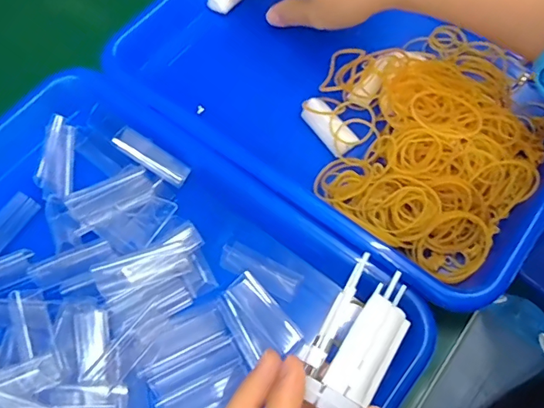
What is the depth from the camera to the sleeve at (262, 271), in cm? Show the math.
Edge pixels: (222, 250), (297, 291)
Physical size parallel to the image plane ~ 5.5 cm
Apparent size = sqrt((297 - 222)**2 + (291 - 250)**2) = 85 px
Focal length ~ 470 px
Depth = focal length * physical size / apparent size = 470 * 5.5 / 85 = 30.4 cm
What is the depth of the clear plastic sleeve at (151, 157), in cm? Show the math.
Edge pixels: (117, 133), (186, 180)
Physical size parallel to the image plane ~ 5.8 cm
Apparent size = sqrt((186 - 117)**2 + (180 - 133)**2) = 83 px
Depth = focal length * physical size / apparent size = 470 * 5.8 / 83 = 32.8 cm
